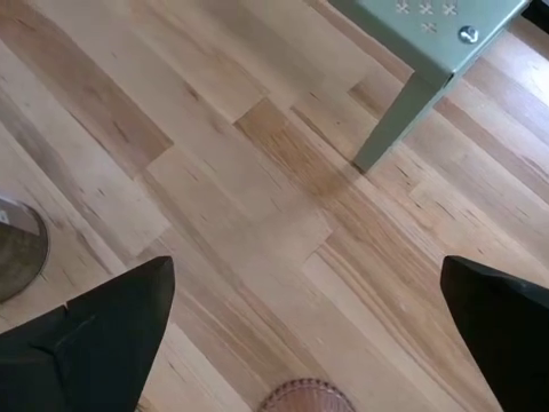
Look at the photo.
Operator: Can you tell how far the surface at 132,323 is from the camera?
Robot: Approximately 3.2 in.
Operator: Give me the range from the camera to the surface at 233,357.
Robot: 10.0 in, roughly.
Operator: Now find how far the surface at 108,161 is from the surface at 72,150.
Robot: About 1.2 in, straight-line.
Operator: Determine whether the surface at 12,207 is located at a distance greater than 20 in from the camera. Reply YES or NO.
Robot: NO
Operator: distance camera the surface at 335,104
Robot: About 12.3 in from the camera.
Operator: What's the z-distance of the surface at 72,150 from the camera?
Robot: It's about 11.5 in away.
